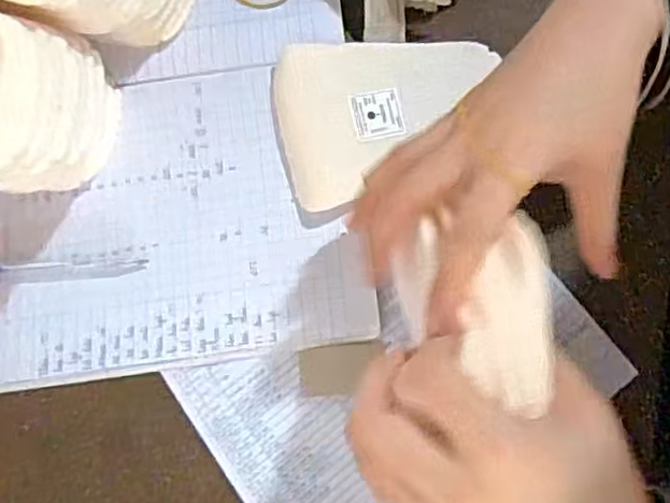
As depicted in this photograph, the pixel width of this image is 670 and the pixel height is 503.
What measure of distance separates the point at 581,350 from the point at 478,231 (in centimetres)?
13.0

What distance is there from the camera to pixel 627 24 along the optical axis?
0.289 m

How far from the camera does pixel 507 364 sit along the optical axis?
0.943 ft

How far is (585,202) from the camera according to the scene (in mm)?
306

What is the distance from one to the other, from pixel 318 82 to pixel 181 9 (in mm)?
97

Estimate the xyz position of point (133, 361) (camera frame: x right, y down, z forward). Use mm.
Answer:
(-110, 60, 408)

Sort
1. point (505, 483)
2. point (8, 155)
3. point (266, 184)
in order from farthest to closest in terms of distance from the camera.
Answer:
point (266, 184) > point (8, 155) > point (505, 483)

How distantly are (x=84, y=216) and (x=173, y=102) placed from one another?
86 millimetres

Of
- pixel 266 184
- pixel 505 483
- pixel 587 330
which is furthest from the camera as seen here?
pixel 266 184

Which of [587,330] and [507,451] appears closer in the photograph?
[507,451]

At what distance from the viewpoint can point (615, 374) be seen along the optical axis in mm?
372

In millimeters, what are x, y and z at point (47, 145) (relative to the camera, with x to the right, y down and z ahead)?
(-130, -50, 330)

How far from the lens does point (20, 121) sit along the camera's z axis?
0.320m

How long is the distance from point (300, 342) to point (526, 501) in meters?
0.173

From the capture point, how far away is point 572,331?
0.378 meters

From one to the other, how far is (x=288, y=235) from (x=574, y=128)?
182 millimetres

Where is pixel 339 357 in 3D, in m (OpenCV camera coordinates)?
(0.004, 0.058, 0.395)

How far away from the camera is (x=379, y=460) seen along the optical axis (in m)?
0.278

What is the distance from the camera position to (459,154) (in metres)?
0.303

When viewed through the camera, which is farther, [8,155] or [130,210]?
[130,210]

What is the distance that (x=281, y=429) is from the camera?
15.49 inches

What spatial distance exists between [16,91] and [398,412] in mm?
217
